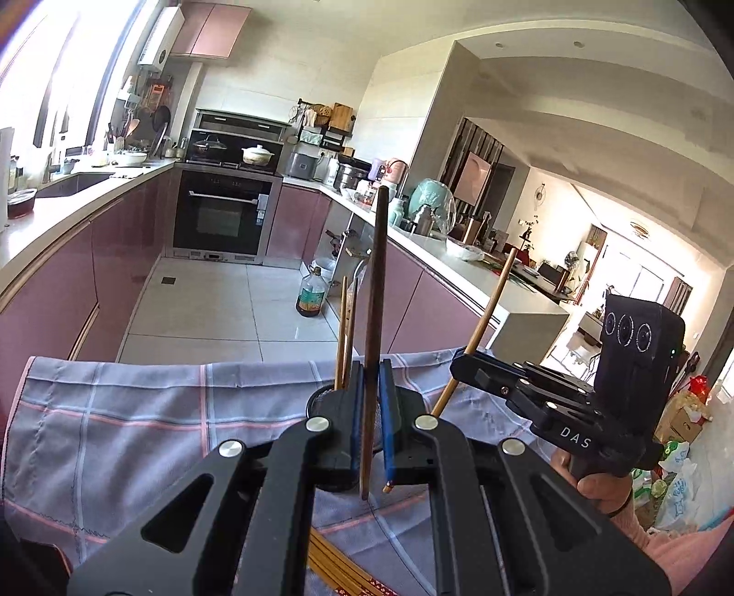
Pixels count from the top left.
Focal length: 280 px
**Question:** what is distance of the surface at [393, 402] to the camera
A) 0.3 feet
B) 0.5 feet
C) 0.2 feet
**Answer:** A

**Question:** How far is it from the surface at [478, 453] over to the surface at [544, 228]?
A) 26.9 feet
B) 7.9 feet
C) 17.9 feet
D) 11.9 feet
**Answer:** C

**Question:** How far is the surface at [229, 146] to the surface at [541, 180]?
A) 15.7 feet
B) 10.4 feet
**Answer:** A

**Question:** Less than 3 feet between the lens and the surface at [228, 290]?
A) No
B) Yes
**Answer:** A

